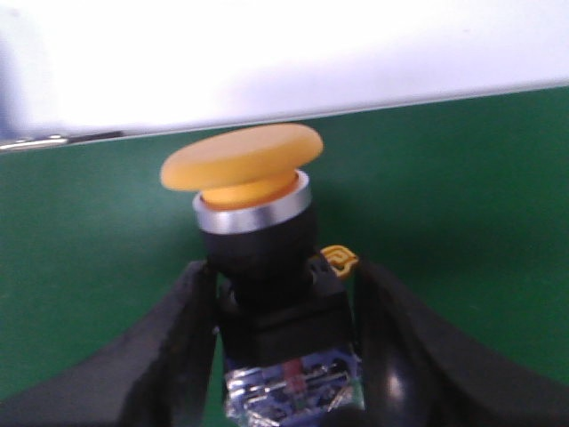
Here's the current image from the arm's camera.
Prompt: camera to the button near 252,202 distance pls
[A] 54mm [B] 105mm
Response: B

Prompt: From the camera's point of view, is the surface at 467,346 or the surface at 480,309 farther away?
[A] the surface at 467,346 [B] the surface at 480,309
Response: B

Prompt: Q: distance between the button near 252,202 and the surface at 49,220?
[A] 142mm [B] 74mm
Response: A

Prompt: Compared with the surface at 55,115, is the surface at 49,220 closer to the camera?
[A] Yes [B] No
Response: A

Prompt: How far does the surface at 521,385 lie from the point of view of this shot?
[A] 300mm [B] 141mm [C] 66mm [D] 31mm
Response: C

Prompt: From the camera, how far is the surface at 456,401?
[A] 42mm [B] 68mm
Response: B

